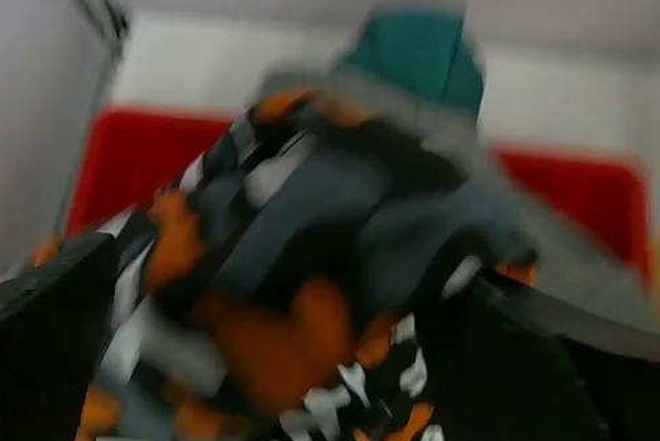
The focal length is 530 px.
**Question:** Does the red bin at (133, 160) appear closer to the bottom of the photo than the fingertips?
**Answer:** No

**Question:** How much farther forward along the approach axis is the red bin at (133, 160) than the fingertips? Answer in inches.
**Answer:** About 9.1 in

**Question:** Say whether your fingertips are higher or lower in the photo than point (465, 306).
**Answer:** Higher

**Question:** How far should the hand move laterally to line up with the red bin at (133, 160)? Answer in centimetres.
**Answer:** 11.2 cm left

